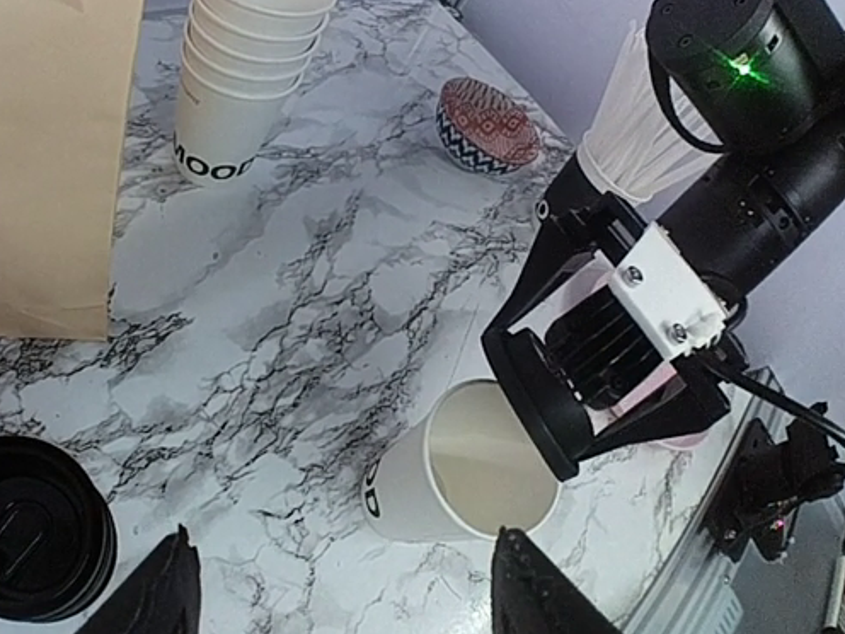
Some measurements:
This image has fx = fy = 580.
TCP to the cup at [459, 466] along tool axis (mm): 181
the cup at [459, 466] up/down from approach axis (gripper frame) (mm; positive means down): 156
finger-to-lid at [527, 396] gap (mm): 166
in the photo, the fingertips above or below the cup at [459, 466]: below
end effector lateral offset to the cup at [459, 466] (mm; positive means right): 69
